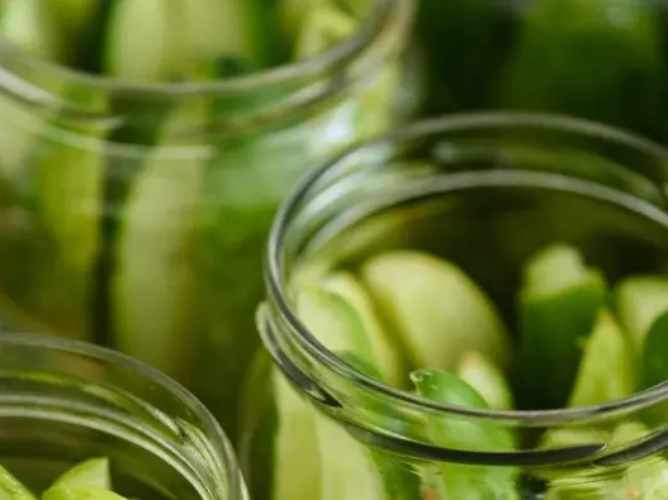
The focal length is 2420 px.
[INFO] less depth (the sliced cucumber located at (161, 250) vs the spot at (477, 423)): The spot at (477, 423)
[INFO] z offset the spot at (545, 6) from the spot at (541, 458): 11.0 centimeters
[INFO] the spot at (108, 468) distance from the sliced cucumber located at (161, 250): 6.6 centimeters
[INFO] the spot at (108, 468) camera distance: 40.7 centimeters
[INFO] line length the spot at (545, 6) to the spot at (541, 458): 14.4 centimeters
